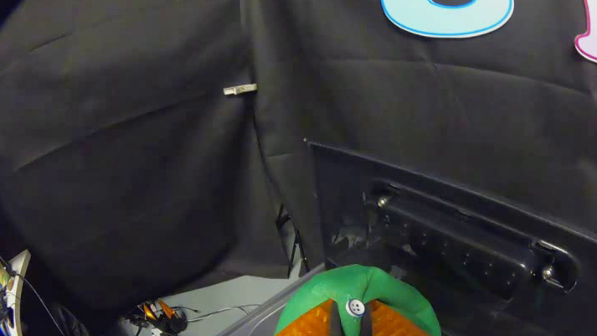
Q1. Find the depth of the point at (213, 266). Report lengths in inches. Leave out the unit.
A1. 42.1

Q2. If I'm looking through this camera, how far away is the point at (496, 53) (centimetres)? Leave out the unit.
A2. 35.3

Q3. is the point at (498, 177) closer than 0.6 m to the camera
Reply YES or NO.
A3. YES

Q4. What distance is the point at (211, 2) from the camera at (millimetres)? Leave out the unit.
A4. 701

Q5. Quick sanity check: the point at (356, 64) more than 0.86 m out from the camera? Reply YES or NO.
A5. NO

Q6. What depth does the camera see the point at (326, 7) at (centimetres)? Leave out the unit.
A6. 57.5

